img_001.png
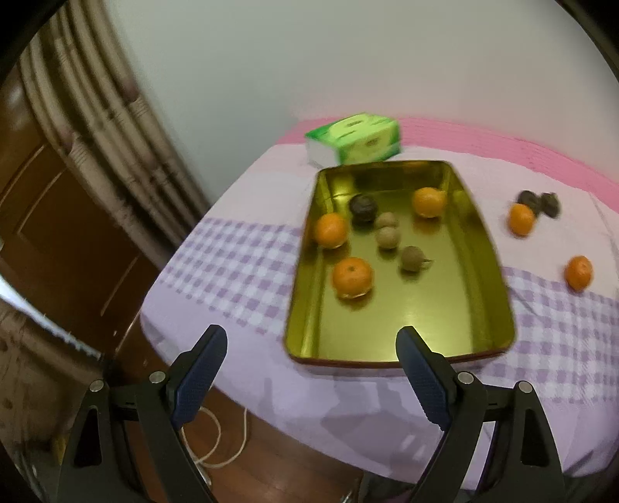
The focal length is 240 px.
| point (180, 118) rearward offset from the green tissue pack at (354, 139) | 40.2 cm |
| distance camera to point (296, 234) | 29.9 cm |
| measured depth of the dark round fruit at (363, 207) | 26.9 cm |
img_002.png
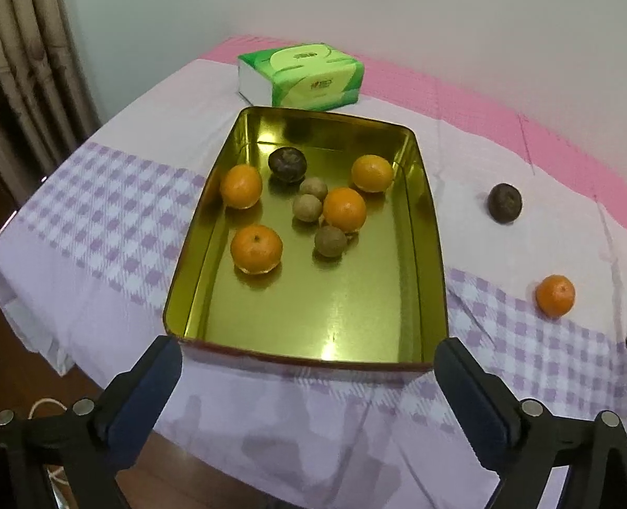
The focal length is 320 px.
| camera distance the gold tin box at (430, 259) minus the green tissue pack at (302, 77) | -9.0 cm |
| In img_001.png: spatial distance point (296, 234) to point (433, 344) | 20.3 cm |
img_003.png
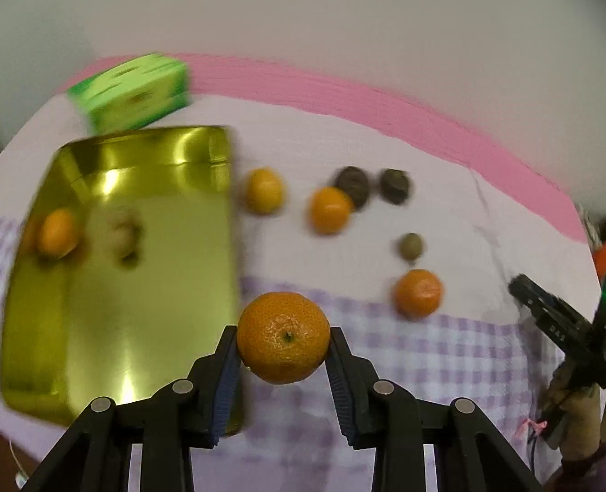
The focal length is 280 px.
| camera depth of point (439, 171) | 35.6 cm |
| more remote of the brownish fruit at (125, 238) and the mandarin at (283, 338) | the brownish fruit |
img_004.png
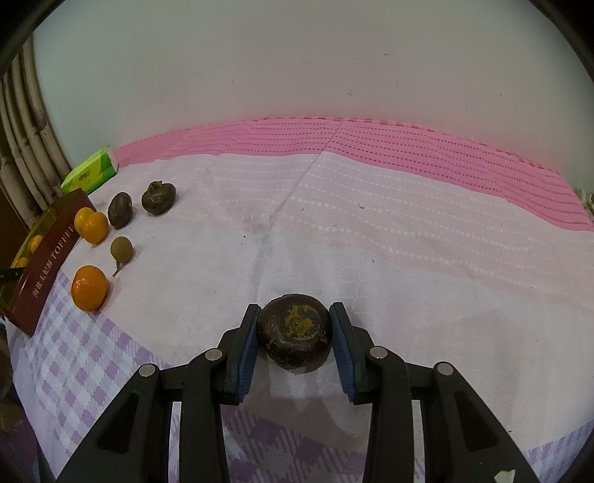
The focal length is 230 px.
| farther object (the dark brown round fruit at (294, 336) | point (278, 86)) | point (278, 86) |
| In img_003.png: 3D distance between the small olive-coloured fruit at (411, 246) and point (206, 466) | 25.0 cm |
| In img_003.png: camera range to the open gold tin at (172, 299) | 19.0 cm |
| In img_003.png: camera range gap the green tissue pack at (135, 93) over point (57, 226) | 7.3 cm |
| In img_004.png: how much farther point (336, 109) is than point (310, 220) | 15.3 cm |
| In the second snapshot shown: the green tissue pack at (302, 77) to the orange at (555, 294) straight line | 34.7 cm |
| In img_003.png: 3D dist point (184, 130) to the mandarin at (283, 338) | 21.3 cm |
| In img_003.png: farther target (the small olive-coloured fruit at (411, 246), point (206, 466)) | the small olive-coloured fruit at (411, 246) |
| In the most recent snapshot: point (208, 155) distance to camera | 29.3 cm |
